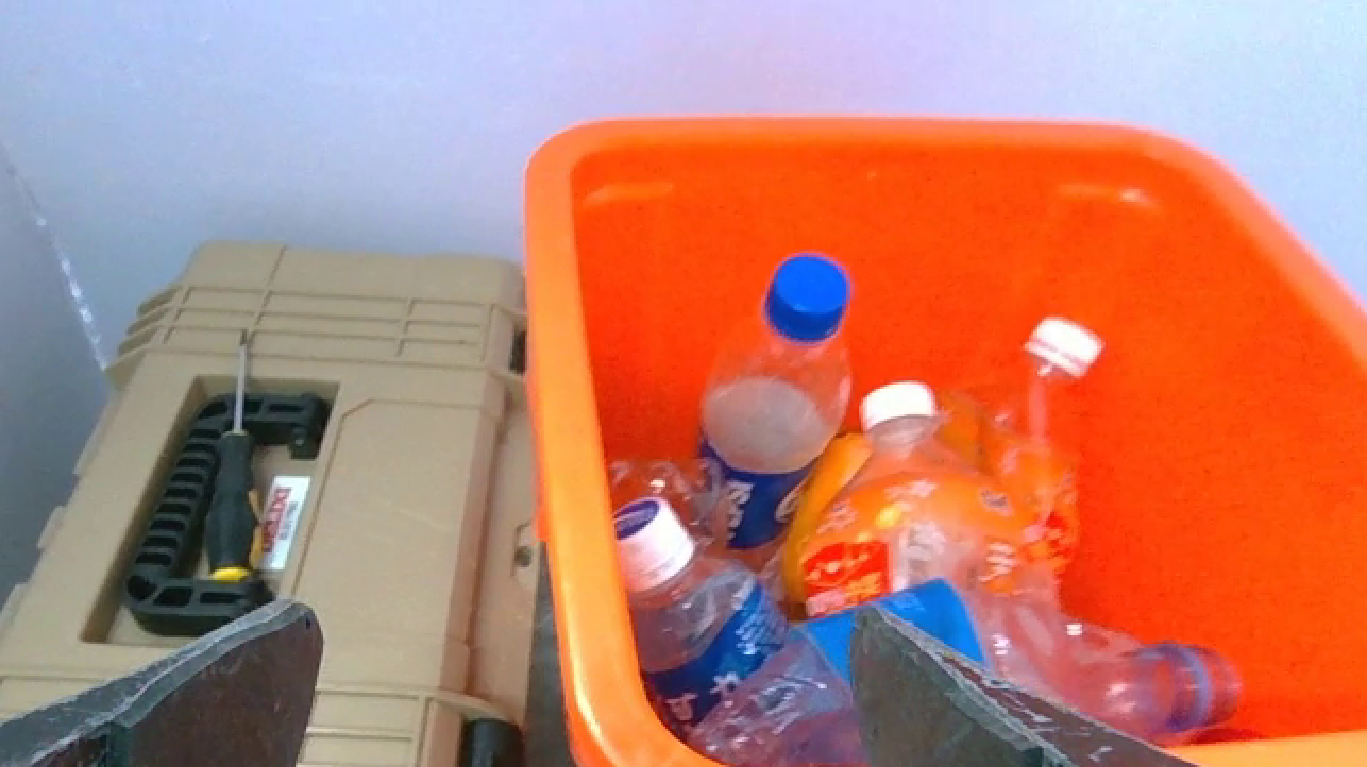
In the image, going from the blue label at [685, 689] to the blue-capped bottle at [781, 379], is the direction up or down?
up
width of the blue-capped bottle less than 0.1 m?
yes
